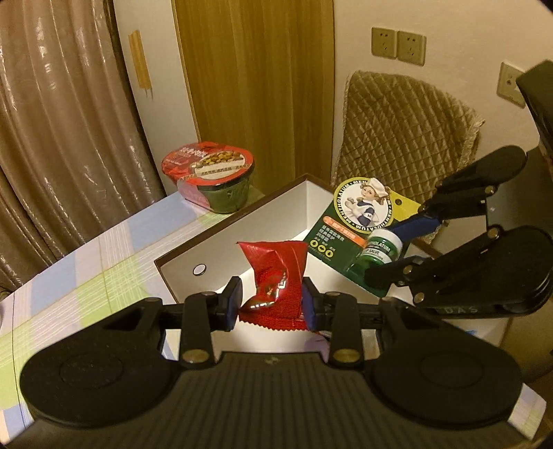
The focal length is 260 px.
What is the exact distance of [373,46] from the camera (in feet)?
1.887

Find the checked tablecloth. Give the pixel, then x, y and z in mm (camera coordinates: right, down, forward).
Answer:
(86,272), at (-362, 104, 401)

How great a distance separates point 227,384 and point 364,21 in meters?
0.833

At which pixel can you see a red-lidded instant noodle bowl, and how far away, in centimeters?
[212,182], 41.6 centimeters

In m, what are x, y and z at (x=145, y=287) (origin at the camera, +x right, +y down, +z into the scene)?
(-0.207, 0.112, 0.377)

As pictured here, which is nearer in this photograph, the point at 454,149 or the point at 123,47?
the point at 454,149

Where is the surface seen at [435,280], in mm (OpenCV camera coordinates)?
(95, 35, 124)

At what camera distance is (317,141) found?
85.7 centimetres

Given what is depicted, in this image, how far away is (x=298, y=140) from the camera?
0.795 metres

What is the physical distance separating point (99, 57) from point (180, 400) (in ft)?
4.427

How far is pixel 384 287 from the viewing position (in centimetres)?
17.9

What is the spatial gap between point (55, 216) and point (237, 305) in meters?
1.494

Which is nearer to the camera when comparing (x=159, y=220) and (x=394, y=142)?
(x=159, y=220)

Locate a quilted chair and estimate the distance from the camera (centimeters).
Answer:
(404, 131), 59.7 centimeters

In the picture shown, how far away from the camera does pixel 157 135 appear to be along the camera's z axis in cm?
94.2

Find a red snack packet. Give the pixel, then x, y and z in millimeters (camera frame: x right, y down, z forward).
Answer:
(276, 276), at (3, 32, 145)

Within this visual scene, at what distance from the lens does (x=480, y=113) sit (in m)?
0.435

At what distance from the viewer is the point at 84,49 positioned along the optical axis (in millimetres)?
742

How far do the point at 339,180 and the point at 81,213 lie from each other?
4.416 feet

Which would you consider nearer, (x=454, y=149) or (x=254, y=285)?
(x=254, y=285)

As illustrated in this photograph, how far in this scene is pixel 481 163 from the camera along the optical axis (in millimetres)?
142
